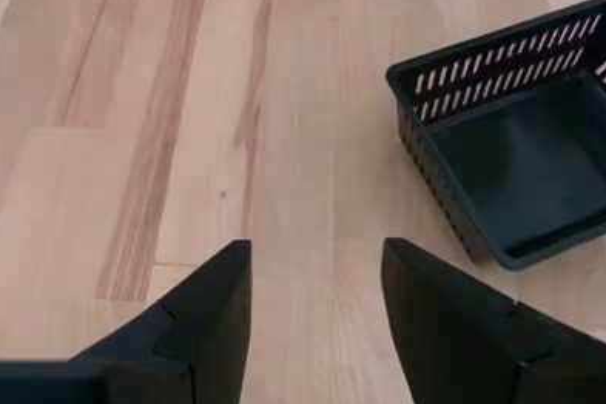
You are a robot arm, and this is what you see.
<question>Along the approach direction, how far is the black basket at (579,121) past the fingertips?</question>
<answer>0.182 m</answer>
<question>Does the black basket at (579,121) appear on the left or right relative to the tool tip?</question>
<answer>right</answer>
